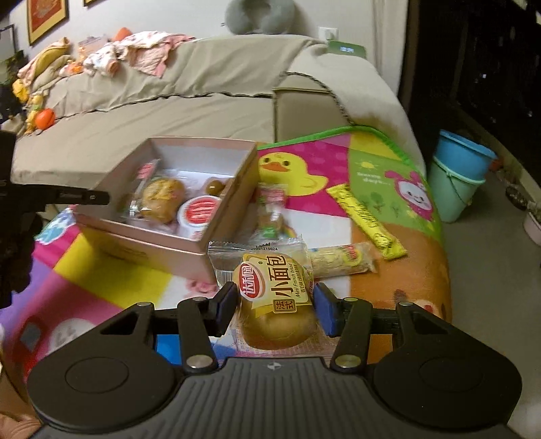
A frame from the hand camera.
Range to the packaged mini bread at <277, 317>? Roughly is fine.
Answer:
Around 5in.
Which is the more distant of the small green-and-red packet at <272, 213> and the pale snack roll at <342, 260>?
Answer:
The small green-and-red packet is further.
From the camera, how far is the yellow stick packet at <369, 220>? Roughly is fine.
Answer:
Roughly 11in from the viewpoint.
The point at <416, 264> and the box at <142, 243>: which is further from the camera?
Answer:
The point at <416, 264>, by depth.
